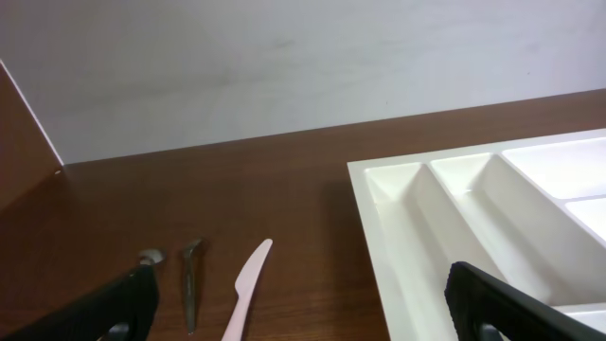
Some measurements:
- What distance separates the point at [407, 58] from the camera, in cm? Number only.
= 56.1
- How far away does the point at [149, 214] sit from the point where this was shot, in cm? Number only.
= 44.6
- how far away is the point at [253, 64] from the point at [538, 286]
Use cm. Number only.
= 51.4
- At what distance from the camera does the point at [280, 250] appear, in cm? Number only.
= 34.3
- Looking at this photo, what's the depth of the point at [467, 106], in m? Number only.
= 0.607
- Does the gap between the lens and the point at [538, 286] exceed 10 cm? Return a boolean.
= True
